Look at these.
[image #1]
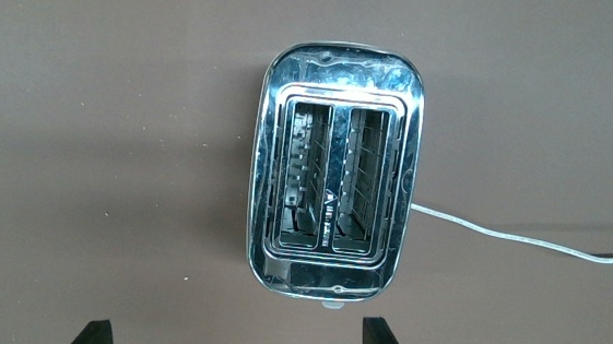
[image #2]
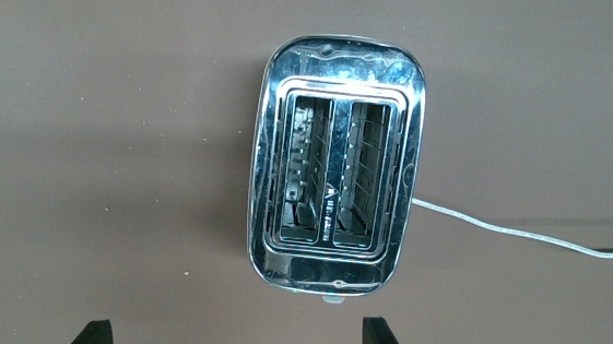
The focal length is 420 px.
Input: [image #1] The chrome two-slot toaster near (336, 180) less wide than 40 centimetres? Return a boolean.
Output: true
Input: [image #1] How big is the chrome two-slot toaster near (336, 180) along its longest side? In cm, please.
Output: 24.8
